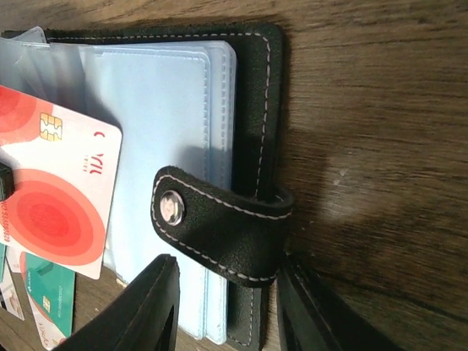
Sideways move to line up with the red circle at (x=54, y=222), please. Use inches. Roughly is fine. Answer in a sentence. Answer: Measured sideways from the fingers, the position of the red circle at (x=54, y=222) is 3 inches left.
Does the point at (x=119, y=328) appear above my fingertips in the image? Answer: No.
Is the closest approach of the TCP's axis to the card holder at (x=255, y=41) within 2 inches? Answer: no
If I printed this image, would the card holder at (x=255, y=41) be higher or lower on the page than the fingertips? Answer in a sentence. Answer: The card holder at (x=255, y=41) is higher in the image.
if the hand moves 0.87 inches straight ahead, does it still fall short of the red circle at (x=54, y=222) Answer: yes
